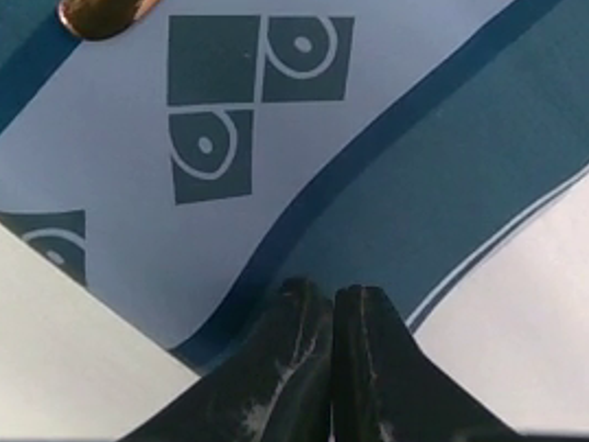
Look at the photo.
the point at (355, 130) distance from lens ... 5.9 inches
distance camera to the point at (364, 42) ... 5.6 inches
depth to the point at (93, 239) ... 5.6 inches
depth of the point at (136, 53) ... 5.3 inches
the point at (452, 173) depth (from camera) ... 6.2 inches
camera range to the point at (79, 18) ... 5.1 inches
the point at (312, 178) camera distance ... 5.9 inches
